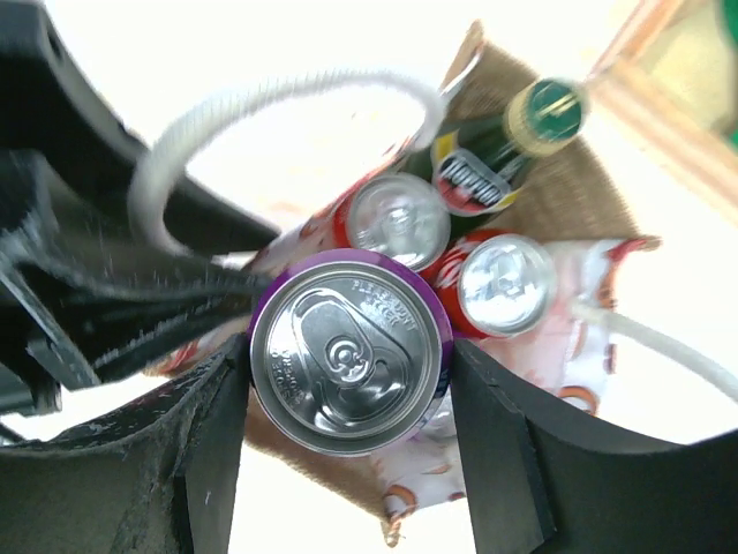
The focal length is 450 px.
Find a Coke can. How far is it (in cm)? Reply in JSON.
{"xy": [496, 279], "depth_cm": 24.5}
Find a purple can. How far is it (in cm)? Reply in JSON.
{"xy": [352, 337], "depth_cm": 12.8}
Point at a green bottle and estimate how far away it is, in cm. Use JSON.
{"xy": [477, 162], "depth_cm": 22.6}
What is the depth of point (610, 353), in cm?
22.4
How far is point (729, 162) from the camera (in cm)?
32.9
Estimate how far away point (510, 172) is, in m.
0.22
